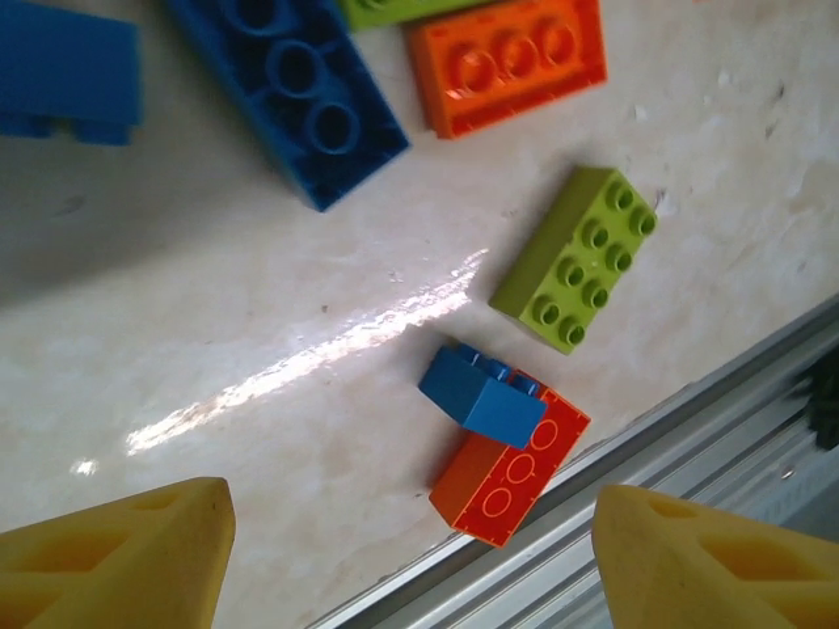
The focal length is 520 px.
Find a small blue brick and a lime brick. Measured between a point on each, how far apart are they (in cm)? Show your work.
Small blue brick: pixel (483, 397), depth: about 16.8 cm
Lime brick: pixel (577, 258), depth: about 18.4 cm
Offset across the image: about 5.9 cm
Depth offset = 18.4 - 16.8 = 1.6 cm
Total distance = sqrt(offset across the image^2 + depth offset^2) = sqrt(5.9^2 + 1.6^2) = 6.1 cm
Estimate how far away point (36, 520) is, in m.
0.149
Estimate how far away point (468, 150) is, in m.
0.174
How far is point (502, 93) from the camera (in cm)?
16.3
